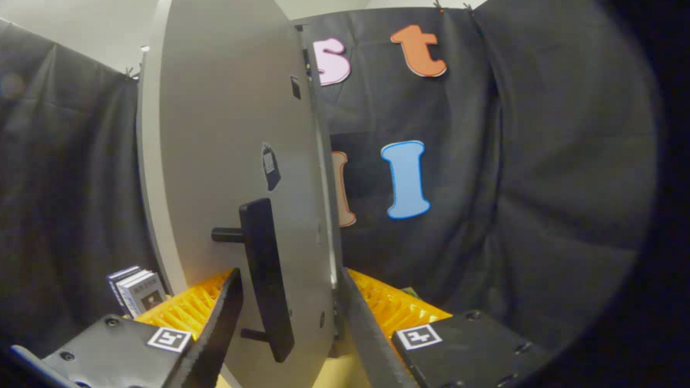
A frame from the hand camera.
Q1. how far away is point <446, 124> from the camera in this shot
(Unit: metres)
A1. 0.78 metres.

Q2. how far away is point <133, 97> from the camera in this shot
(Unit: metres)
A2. 0.80 metres.

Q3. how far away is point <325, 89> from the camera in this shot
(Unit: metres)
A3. 0.81 metres.

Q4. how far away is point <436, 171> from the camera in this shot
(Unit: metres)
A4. 0.83 metres.

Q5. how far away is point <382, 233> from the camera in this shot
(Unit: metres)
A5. 0.90 metres.

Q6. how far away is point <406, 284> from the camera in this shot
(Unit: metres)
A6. 0.94 metres.

